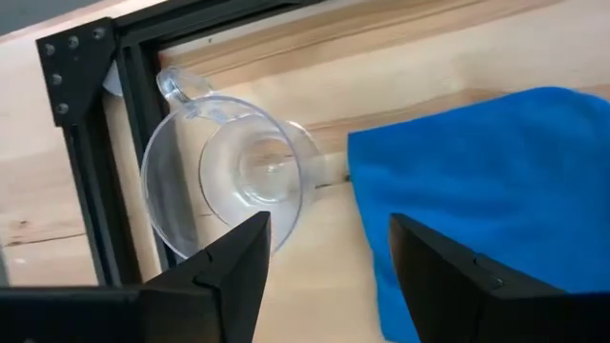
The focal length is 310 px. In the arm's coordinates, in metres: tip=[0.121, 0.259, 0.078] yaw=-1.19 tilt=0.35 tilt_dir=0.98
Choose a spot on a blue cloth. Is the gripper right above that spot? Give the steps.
Blue cloth: at (490, 168)
Spot straight below the gripper: (351, 196)
Offset right in the picture ≈ 0.076 m
Offset up in the picture ≈ 0.018 m
Picture right, in the arm's axes = (cos(yaw), sin(yaw)) = (cos(-1.19), sin(-1.19)) = (0.372, -0.928)
Picture up, in the arm's axes = (-sin(yaw), cos(yaw)) = (0.928, 0.372)
Move = offset right × picture right + offset up × picture up = 0.076 × (0.372, -0.928) + 0.018 × (0.928, 0.372) = (0.045, -0.064) m
Goal = tip + move = (0.121, 0.259) + (0.045, -0.064) = (0.166, 0.195) m
Length of the move = √(0.045² + (-0.064)²) = 0.078 m
Lined up (within 0.02 m)? 0.078 ≥ 0.02, so no
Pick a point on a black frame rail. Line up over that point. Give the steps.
Black frame rail: at (128, 38)
Spot straight below the gripper: (351, 196)
Offset right in the picture ≈ -0.140 m
Offset up in the picture ≈ 0.101 m
Picture right, in the arm's axes = (cos(yaw), sin(yaw)) = (cos(-1.19), sin(-1.19)) = (0.372, -0.928)
Picture up, in the arm's axes = (-sin(yaw), cos(yaw)) = (0.928, 0.372)
Move = offset right × picture right + offset up × picture up = -0.140 × (0.372, -0.928) + 0.101 × (0.928, 0.372) = (0.042, 0.167) m
Goal = tip + move = (0.121, 0.259) + (0.042, 0.167) = (0.163, 0.426) m
Length of the move = √(0.042² + 0.167²) = 0.172 m
Already lined up (within 0.02 m)? 0.172 ≥ 0.02, so no
